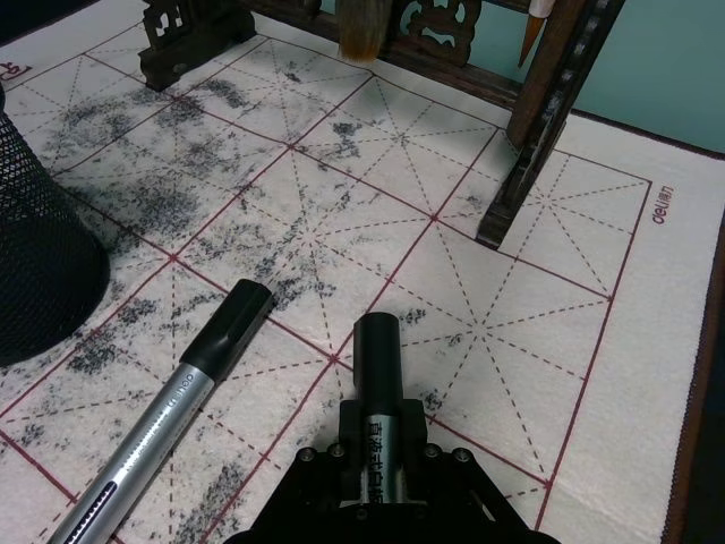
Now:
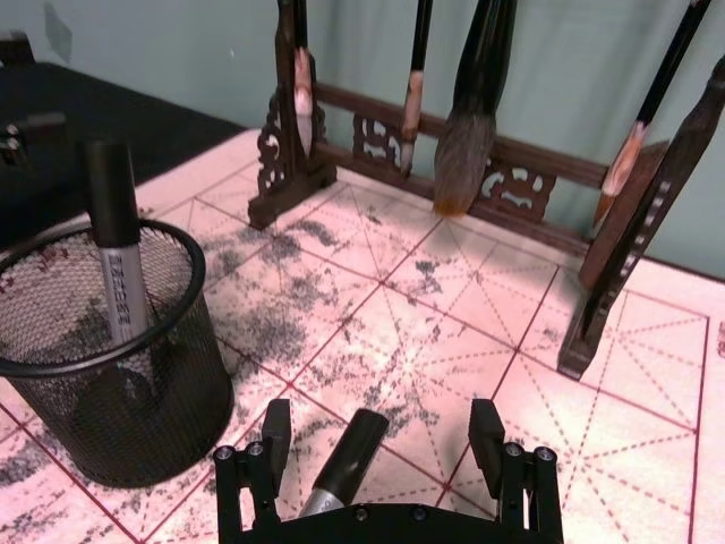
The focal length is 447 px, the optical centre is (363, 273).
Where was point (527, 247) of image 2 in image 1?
[465, 107]
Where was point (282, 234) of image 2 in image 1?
[184, 95]
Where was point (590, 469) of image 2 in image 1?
[491, 338]
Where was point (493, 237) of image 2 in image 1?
[428, 96]
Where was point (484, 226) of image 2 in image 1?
[418, 83]
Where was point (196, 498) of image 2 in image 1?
[57, 376]
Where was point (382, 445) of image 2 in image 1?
[269, 319]
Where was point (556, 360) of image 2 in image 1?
[476, 229]
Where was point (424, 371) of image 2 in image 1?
[326, 241]
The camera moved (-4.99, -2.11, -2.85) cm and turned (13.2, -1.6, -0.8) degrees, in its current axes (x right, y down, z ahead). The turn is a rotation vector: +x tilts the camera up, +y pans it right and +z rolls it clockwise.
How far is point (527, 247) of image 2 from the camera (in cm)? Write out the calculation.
In image 1: (465, 107)
Lens distortion: small
With the camera's turn undone = (465, 107) rotated by (-13.2, 1.6, 0.8) degrees = (474, 217)
Shift in x = 474 - 527 = -53 px
Pixels from centre = 474 - 363 = 111 px
Depth = (focal length · move right - pixels from centre · move ahead) / shift = (447 · (-4.99) - 111 · (-2.85)) / (-53) = (-2230.53 - (-316.35)) / (-53) = -1914.18 / (-53) = 36.1 cm
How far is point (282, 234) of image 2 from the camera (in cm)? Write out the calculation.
In image 1: (184, 95)
Lens distortion: small
With the camera's turn undone = (184, 95) rotated by (-13.2, 1.6, 0.8) degrees = (210, 205)
Shift in x = 210 - 282 = -72 px
Pixels from centre = 210 - 363 = -153 px
Depth = (focal length · move right - pixels from centre · move ahead) / shift = (447 · (-4.99) - (-153) · (-2.85)) / (-72) = (-2230.53 - 436.05) / (-72) = -2666.58 / (-72) = 37.0 cm
